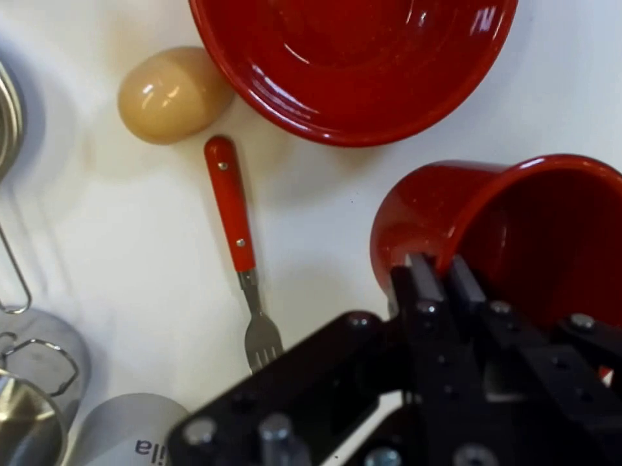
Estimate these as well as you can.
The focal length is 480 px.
Question: Camera-to-pixel <441, 275> range?
A) 15.5 cm B) 32.2 cm C) 10.8 cm D) 22.4 cm
Answer: A)

Question: Which of the two, the red-orange cup at <533, 226> or pixel <0, 22>, is further from the camera?
A) pixel <0, 22> B) the red-orange cup at <533, 226>
Answer: A)

Question: If I'm looking through this camera, how far away is pixel <43, 52>?
A) 27.2 cm B) 39.0 cm
Answer: A)

Question: Can you tell me whether pixel <363, 224> or pixel <275, 98> is closer to the camera?
A) pixel <275, 98> B) pixel <363, 224>
Answer: A)

